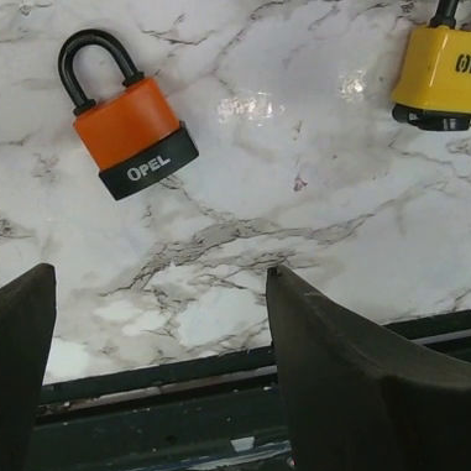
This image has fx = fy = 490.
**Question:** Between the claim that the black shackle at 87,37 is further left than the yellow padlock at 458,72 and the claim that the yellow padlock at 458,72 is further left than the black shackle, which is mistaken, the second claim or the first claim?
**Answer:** The second claim

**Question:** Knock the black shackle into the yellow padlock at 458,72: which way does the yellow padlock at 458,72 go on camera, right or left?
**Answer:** Right

